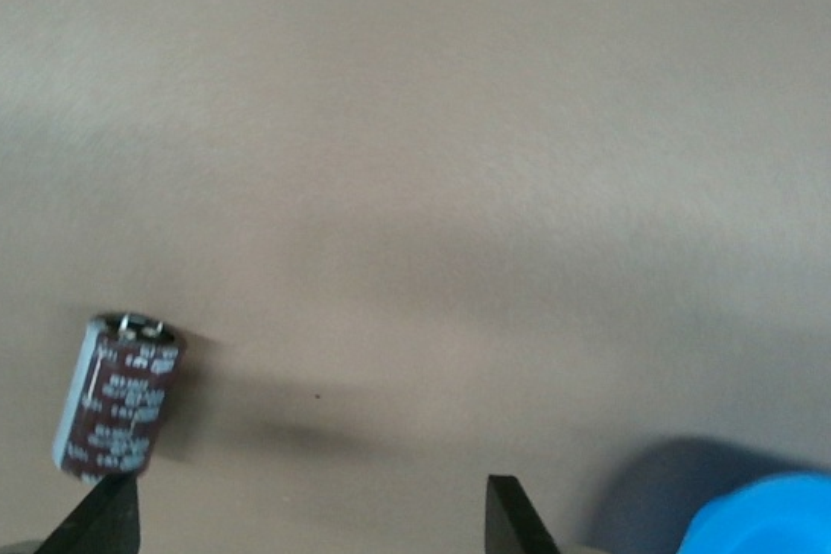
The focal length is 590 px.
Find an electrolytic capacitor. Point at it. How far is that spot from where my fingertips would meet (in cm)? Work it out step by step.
Where the fingertips would meet: pixel (311, 506), depth: about 16.4 cm
Electrolytic capacitor: pixel (119, 394), depth: about 17.1 cm
Forward = object depth - fingertip depth = 17.1 - 16.4 = 0.7 cm
Right of the fingertips: about -5.6 cm
Down from the fingertips: about -3.0 cm
Distance = sqrt(forward^2 + right^2 + down^2) = sqrt(0.7^2 + (-5.6)^2 + (-3.0)^2) = 6.4 cm
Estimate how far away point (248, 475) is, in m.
0.206
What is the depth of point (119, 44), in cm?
18.2
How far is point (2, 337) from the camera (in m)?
0.197
